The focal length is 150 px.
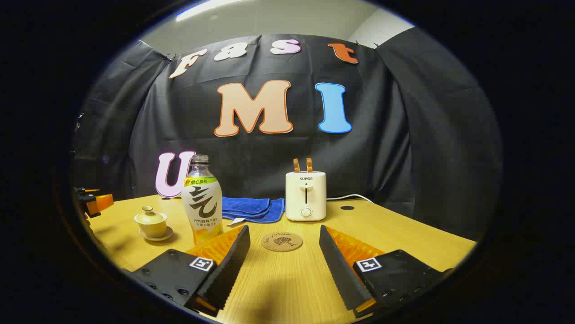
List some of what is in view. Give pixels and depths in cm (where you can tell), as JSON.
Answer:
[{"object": "wooden bench", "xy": [404, 235]}, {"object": "toaster", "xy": [306, 195], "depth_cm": 40.5}]

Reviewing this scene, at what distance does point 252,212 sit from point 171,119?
0.852 metres

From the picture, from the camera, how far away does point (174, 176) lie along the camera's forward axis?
2.265ft

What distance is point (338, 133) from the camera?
0.698m

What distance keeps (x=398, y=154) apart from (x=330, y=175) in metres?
0.403

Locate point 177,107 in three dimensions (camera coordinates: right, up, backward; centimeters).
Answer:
(-71.3, 40.7, -68.6)

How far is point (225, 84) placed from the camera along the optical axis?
68.0 cm

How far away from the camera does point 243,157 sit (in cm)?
69.6

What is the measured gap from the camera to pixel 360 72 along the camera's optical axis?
2.320ft

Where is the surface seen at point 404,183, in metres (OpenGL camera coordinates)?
(0.619, -0.125, -0.576)

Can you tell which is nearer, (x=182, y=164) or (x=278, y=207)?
(x=278, y=207)

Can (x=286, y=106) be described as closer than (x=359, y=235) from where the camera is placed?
No

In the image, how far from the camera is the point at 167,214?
1.191ft

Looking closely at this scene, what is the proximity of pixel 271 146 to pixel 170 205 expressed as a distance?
22.91 inches

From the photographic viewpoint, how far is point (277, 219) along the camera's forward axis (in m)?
0.430

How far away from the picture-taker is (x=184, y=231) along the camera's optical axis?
26.9 cm

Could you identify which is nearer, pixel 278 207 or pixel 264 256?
pixel 264 256

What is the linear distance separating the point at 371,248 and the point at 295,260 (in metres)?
0.186
